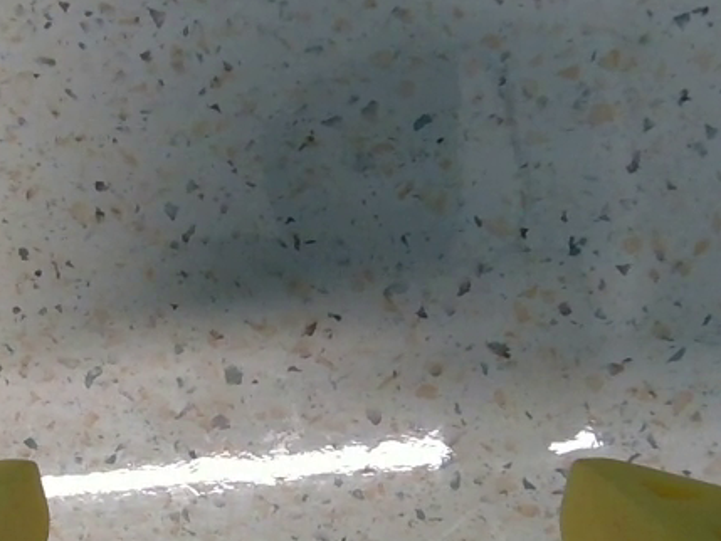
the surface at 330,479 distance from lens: 13.1 cm
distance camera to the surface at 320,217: 12.0 cm
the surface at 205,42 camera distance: 11.3 cm
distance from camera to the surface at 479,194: 11.8 cm
